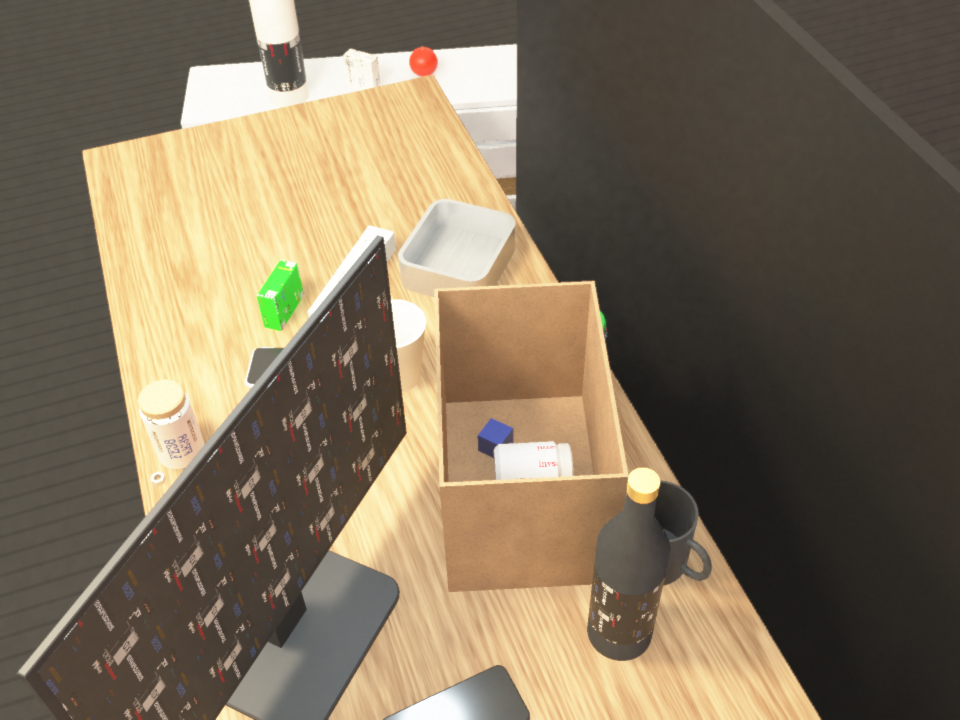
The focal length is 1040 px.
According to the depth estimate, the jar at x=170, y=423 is 1.32 meters from the camera.
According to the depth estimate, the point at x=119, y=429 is 2.32 meters from the camera.
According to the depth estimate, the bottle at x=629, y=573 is 1.06 meters from the camera.
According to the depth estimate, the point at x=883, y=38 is 3.33 meters from the camera.
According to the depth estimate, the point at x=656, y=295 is 1.72 meters from the camera.
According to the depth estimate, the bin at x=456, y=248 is 1.67 meters from the camera.
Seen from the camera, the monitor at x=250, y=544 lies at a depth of 1.03 meters.
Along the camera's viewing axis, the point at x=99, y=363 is 2.46 meters out.
